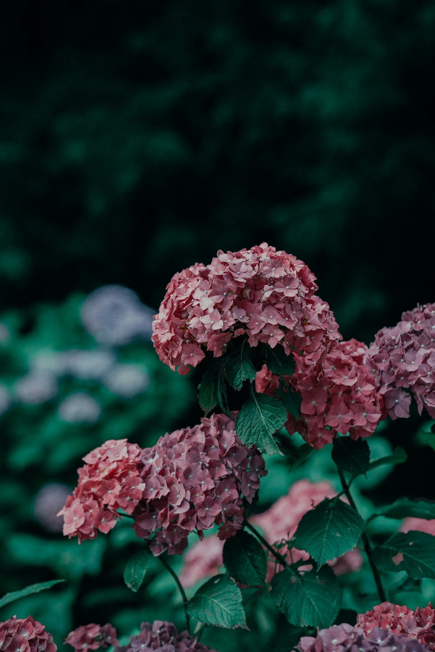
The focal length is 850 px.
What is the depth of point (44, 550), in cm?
117.7
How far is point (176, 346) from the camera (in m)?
0.770
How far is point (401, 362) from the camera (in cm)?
81.2
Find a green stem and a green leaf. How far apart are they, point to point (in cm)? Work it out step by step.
Green stem: pixel (364, 541), depth ≈ 88.2 cm
Green leaf: pixel (329, 530), depth ≈ 81.4 cm
Offset across the image ≈ 5.4 cm
Depth offset = 88.2 - 81.4 = 6.8 cm
Total distance = sqrt(offset across the image^2 + depth offset^2) = sqrt(5.4^2 + 6.8^2) = 8.7 cm
